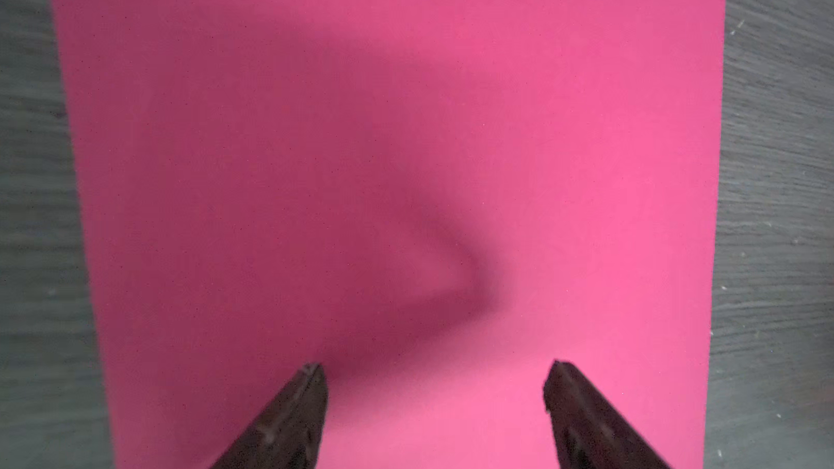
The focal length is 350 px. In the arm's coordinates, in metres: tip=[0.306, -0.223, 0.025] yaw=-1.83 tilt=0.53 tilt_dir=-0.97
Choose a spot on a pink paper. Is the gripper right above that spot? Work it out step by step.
Pink paper: at (396, 95)
Where the gripper would land: (416, 363)
Error right in the picture ≈ -0.005 m
Error up in the picture ≈ 0.075 m
Picture right, in the arm's axes = (cos(yaw), sin(yaw)) = (cos(-1.83), sin(-1.83)) = (-0.256, -0.967)
Picture up, in the arm's axes = (-sin(yaw), cos(yaw)) = (0.967, -0.256)
Move = error right * picture right + error up * picture up = -0.005 * (-0.256, -0.967) + 0.075 * (0.967, -0.256) = (0.074, -0.014) m
Goal = tip + move = (0.306, -0.223) + (0.074, -0.014) = (0.380, -0.237) m
Length of the move = sqrt(0.074^2 + (-0.014)^2) = 0.075 m
Lined up (within 0.02 m)? 0.075 >= 0.02, so no
